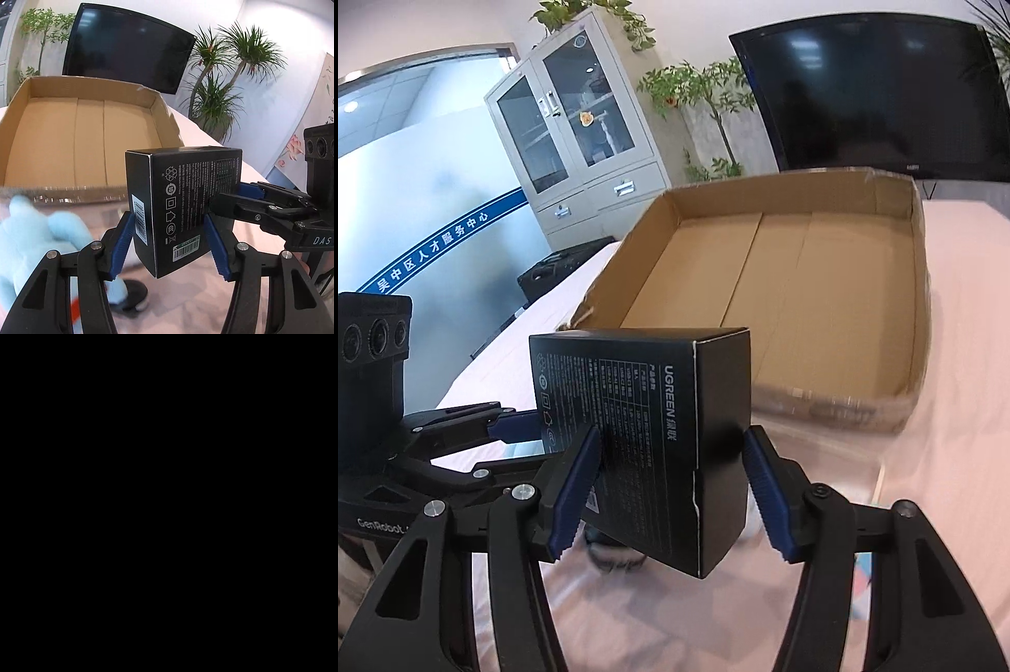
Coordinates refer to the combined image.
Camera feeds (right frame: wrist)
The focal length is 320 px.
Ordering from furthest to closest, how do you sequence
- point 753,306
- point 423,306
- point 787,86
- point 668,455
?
1. point 423,306
2. point 787,86
3. point 753,306
4. point 668,455

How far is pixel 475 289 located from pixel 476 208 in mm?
382

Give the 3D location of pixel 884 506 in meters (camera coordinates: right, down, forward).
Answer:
(0.170, 0.135, 0.185)

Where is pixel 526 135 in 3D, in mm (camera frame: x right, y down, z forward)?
(-684, -946, 1146)

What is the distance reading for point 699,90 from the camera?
976mm

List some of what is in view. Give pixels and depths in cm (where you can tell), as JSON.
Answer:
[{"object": "pink table", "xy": [992, 413]}, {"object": "frosted glass wall", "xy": [429, 243]}, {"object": "open cardboard box", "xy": [775, 269], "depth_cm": 40.5}, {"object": "black carton", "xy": [656, 440], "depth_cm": 9.9}]

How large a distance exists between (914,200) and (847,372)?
0.255 meters

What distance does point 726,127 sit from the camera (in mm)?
1114

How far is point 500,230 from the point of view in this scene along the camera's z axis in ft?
4.304

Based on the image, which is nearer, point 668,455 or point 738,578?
point 668,455

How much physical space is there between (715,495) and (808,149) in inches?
46.89

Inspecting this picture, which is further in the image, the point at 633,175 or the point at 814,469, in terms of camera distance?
the point at 633,175

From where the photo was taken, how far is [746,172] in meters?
1.211

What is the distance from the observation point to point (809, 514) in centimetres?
6.7

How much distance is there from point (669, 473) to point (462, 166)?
1.617 meters

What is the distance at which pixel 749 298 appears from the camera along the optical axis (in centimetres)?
39.6

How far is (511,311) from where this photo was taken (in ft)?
4.781

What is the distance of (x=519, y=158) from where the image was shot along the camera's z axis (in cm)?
123.3
